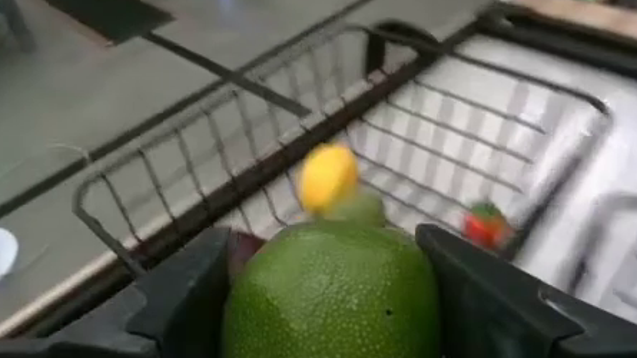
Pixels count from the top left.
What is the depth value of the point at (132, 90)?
2.103m
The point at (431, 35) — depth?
0.587m
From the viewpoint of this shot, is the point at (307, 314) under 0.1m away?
Yes
